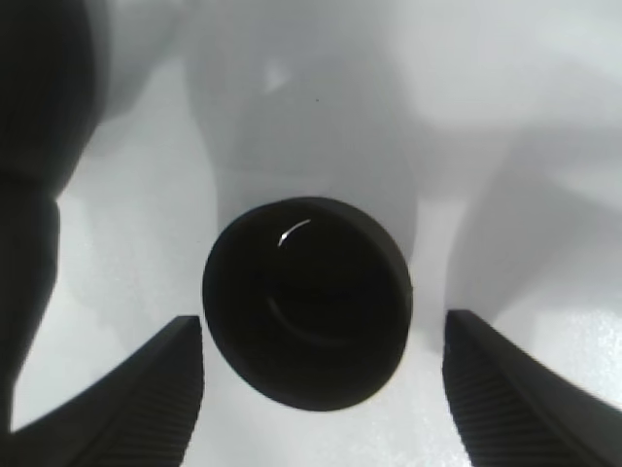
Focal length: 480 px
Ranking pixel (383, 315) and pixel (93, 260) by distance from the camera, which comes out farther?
Pixel (93, 260)
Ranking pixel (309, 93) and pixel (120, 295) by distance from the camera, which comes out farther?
Pixel (120, 295)
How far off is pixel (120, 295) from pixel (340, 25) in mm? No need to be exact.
121 millimetres
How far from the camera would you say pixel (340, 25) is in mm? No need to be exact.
138 millimetres
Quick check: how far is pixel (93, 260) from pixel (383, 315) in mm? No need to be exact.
109 millimetres
